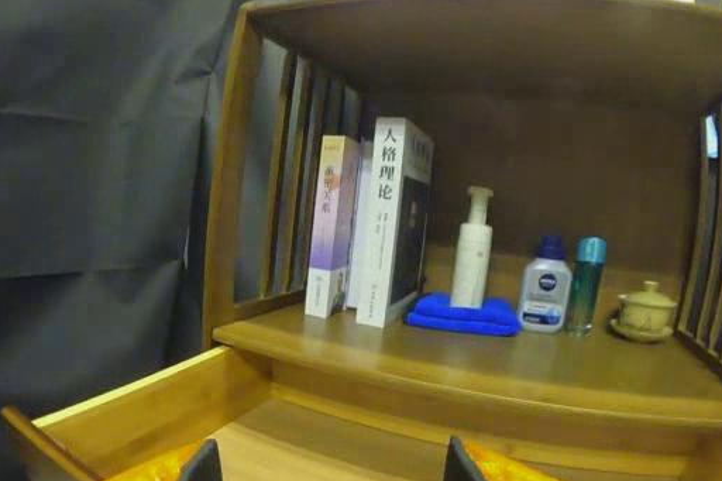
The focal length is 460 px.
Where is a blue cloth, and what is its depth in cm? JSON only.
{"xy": [488, 319], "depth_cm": 52.5}
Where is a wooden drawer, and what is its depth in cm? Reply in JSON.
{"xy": [332, 439], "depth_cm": 45.9}
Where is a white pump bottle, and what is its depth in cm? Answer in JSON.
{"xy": [477, 234], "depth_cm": 57.5}
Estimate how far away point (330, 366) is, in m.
0.399
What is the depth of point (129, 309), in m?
0.904
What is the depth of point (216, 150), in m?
0.436
